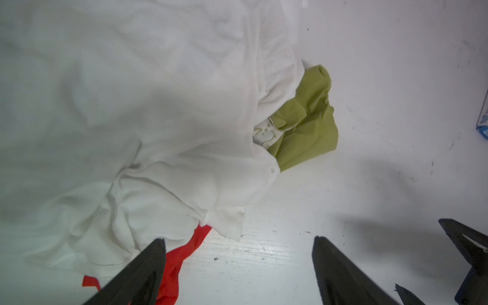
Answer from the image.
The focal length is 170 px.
Question: Laying a cloth over one half of the frame, right or left, which half leaves the part of the large white garment located at [82, 169] covered?
a) left
b) right
Answer: a

Question: If this photo were rotated 180 degrees, would the large white garment located at [82, 169] end up right of centre?
a) no
b) yes
Answer: b

